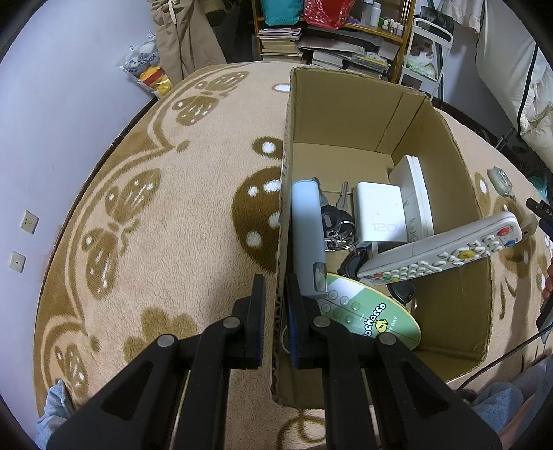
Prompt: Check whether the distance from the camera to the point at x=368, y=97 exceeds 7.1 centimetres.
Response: yes

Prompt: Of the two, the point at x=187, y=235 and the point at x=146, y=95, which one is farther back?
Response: point at x=146, y=95

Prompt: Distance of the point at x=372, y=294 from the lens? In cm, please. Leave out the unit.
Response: 17.4

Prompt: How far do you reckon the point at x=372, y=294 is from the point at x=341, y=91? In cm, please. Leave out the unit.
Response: 19.5

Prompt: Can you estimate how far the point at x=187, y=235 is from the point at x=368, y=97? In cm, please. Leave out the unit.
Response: 23.8

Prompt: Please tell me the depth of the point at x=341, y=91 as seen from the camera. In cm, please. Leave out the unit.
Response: 17.2

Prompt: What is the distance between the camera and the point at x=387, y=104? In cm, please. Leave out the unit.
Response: 17.3

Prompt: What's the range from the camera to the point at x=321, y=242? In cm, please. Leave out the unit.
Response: 17.7

